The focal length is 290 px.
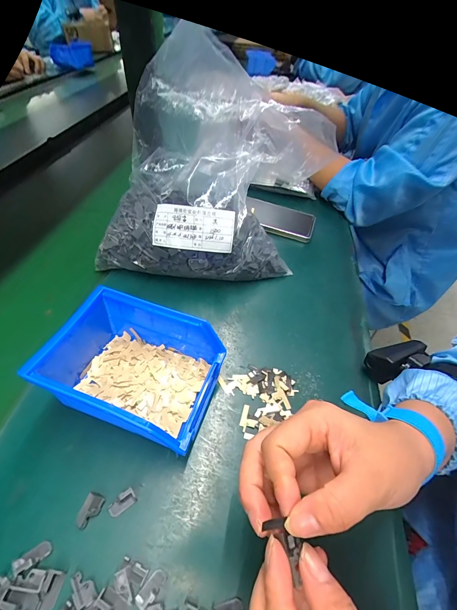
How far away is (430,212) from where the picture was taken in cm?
57.9

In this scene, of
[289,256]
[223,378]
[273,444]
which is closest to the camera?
[273,444]

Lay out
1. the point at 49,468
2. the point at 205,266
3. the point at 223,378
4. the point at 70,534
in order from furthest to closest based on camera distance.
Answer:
1. the point at 205,266
2. the point at 223,378
3. the point at 49,468
4. the point at 70,534

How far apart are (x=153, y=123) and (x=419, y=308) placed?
72.6 cm

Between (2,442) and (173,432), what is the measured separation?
0.15m

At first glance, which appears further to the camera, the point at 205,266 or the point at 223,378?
the point at 205,266

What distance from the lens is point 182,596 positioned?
0.667ft

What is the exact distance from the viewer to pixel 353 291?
423mm

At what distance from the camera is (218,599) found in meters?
0.20

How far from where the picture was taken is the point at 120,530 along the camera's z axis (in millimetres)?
224

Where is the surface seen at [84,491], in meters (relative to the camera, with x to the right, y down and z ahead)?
(-0.117, 0.151, 0.236)

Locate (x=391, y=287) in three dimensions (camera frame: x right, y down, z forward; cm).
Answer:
(37.0, -4.1, 66.1)

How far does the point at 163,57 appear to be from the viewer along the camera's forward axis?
0.34m

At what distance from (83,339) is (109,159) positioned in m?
0.77

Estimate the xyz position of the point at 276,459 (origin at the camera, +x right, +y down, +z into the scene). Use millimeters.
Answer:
(28, 90, 169)

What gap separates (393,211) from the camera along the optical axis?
21.10 inches

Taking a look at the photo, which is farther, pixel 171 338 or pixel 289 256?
pixel 289 256

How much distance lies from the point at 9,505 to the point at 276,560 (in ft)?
0.70

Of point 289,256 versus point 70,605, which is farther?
point 289,256

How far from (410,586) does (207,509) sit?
0.514ft

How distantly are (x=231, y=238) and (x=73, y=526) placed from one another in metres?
0.31

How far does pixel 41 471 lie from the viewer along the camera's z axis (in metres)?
0.24

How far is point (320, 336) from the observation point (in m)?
0.36
